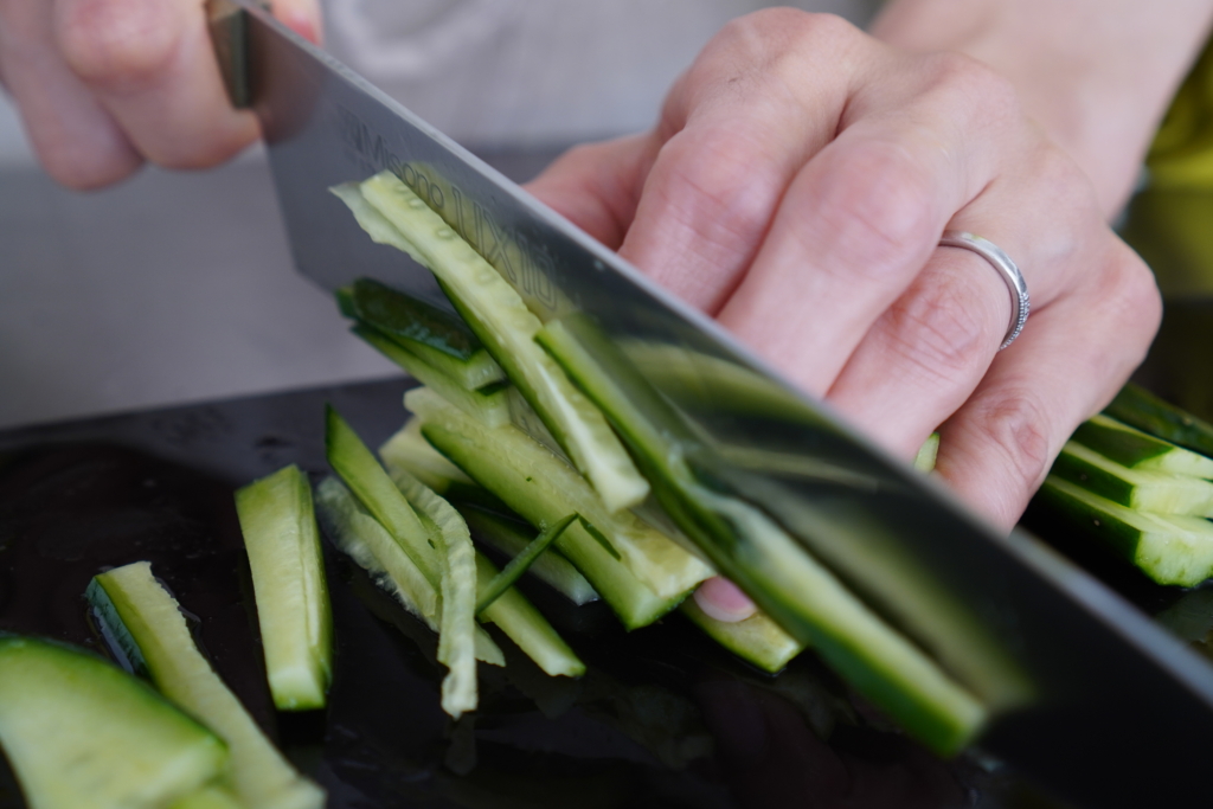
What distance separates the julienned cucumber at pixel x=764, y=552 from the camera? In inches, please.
~5.9 inches
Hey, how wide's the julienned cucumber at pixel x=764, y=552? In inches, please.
~0.3 inches
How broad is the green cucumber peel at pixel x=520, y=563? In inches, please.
~0.1 inches
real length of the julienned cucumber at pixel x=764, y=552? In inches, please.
~2.8 inches
